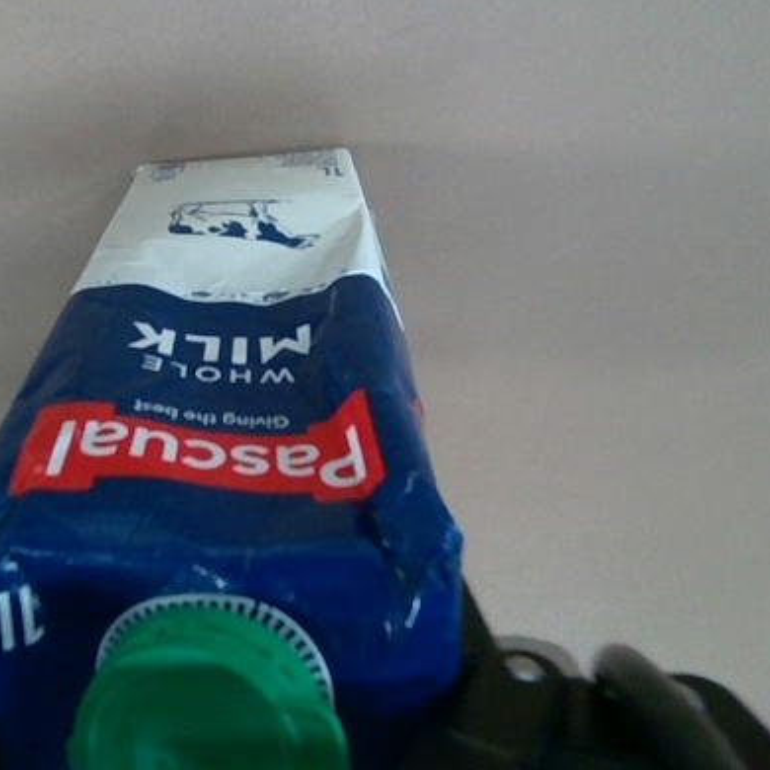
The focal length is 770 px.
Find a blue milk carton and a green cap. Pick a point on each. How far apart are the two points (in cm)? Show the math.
Blue milk carton: at (202, 551), depth ≈ 9.9 cm
Green cap: at (196, 690), depth ≈ 9.0 cm
Gap across the image ≈ 1.4 cm
Depth gap = 9.9 - 9.0 = 0.9 cm
Straight-line distance = sqrt(gap across the image^2 + depth gap^2) = sqrt(1.4^2 + 0.9^2) = 1.7 cm
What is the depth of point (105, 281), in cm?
17.0
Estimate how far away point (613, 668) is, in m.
0.116
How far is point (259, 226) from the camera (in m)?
0.197
